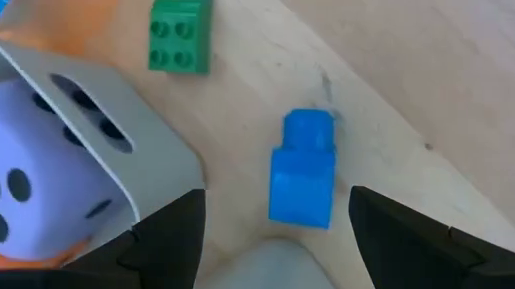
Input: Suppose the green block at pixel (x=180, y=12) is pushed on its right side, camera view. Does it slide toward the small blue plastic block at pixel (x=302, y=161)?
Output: no
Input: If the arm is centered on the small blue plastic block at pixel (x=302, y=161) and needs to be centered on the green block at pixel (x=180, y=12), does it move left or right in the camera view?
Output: left
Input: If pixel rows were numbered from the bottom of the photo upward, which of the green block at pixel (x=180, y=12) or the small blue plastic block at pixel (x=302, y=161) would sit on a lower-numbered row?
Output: the small blue plastic block
